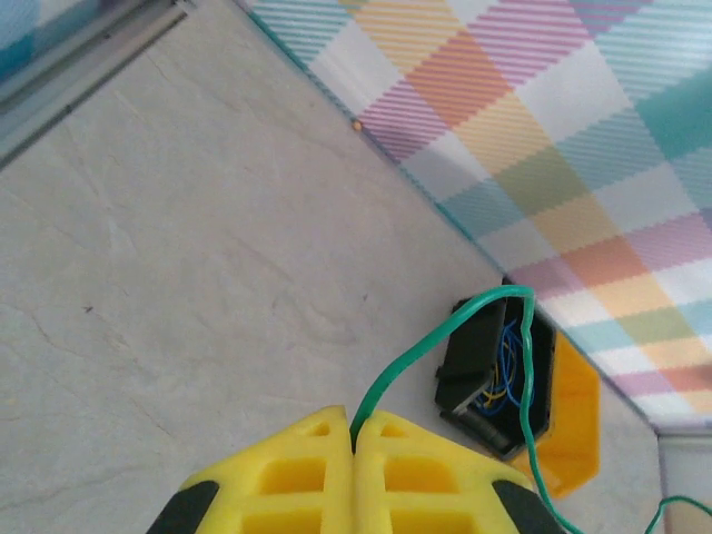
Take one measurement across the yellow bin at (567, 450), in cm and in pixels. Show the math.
Physical span ≈ 19.6 cm
Edges: (567, 339), (567, 494)
Span in the image = 494 − 339 = 155 px
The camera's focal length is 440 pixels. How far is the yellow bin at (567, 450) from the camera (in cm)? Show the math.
Distance from the camera = focal length × physical span ÷ span in the image = 440 × 19.6 ÷ 155 = 55.6 cm
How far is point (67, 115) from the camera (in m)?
0.336
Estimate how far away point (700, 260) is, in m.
0.582
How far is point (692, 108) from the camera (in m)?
0.444
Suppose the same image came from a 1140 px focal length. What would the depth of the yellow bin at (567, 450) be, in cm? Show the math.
Distance from the camera = focal length × physical span ÷ span in the image = 1140 × 19.6 ÷ 155 = 144.2 cm
